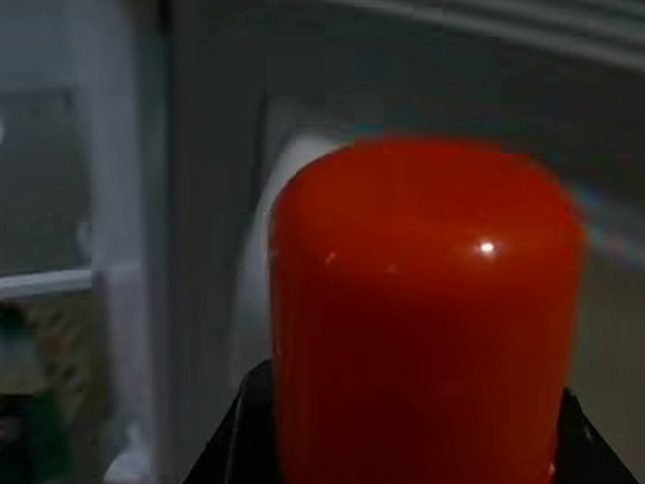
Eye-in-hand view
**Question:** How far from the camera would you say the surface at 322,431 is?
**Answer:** Around 2.4 inches.

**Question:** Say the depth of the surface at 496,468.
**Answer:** Around 2.4 inches.

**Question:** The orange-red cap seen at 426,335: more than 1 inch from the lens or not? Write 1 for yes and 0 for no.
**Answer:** 1

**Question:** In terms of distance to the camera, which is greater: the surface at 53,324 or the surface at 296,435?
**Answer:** The surface at 53,324.

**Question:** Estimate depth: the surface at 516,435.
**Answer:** Around 2.4 inches.

